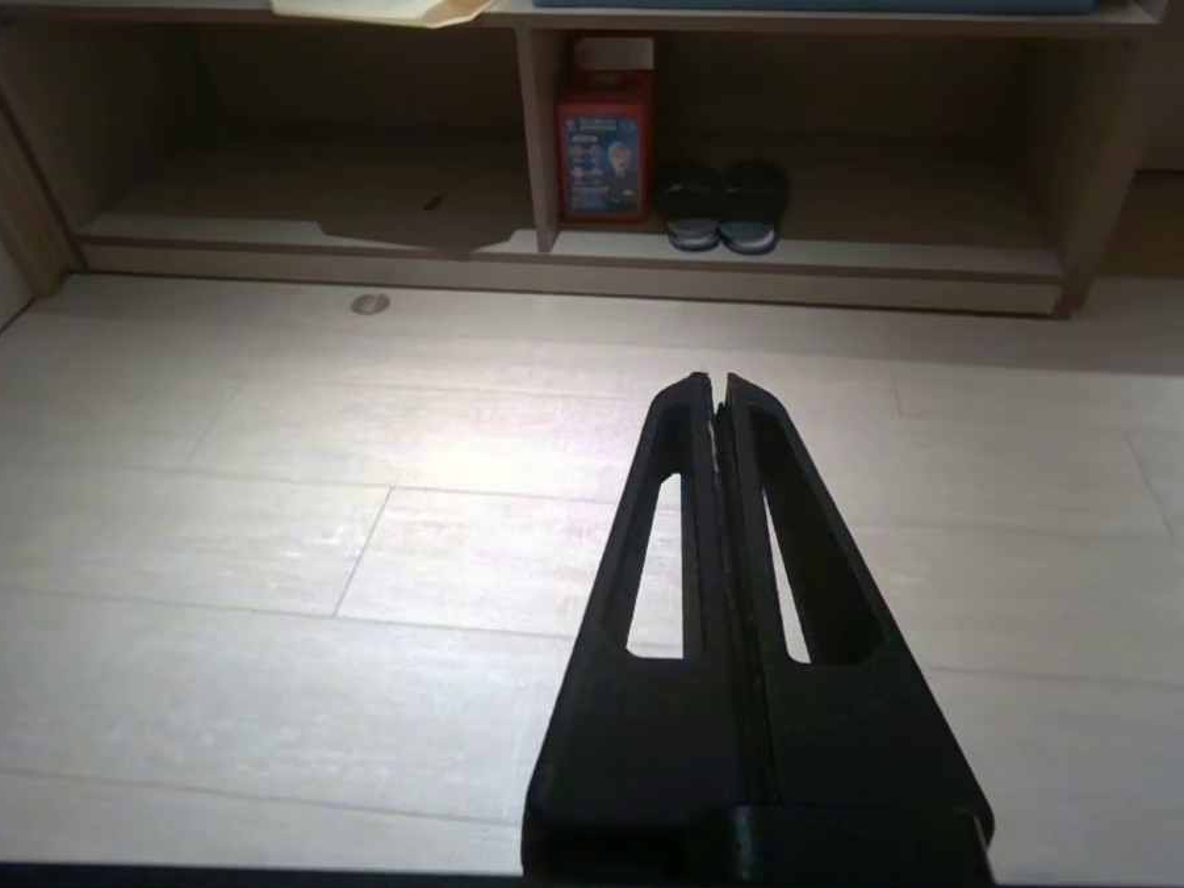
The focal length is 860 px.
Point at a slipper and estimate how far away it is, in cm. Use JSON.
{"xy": [686, 196], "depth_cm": 138.4}
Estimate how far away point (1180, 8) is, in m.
1.013
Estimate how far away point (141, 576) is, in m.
0.961
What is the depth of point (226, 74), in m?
1.690
